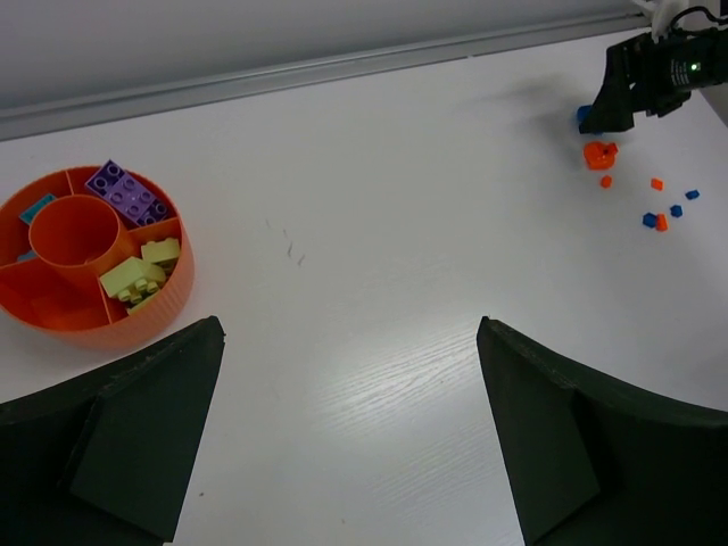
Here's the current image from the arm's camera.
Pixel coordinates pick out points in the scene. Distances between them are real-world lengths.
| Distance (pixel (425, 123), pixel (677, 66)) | 28.8 centimeters |
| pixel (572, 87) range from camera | 68.5 centimeters |
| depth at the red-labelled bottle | no red-labelled bottle in this image |
